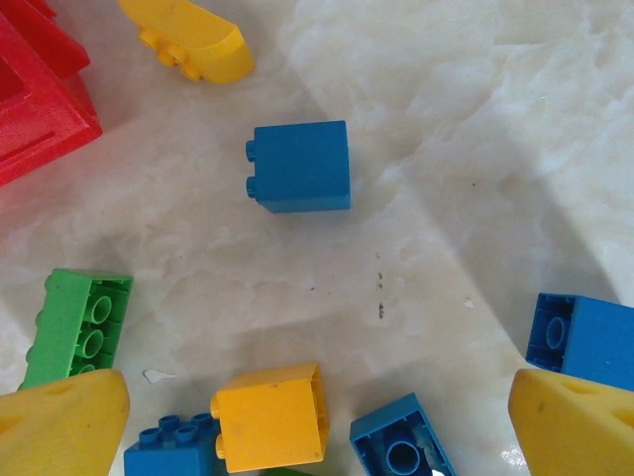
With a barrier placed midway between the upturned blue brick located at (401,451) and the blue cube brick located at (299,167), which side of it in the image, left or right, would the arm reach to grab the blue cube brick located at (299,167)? Left.
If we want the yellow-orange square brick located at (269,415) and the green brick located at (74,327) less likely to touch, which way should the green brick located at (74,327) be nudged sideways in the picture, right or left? Left.
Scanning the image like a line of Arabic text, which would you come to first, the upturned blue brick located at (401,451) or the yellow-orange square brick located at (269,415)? The upturned blue brick.
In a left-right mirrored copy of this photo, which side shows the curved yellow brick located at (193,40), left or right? Right.
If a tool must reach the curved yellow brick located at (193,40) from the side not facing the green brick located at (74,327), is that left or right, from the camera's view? Right.
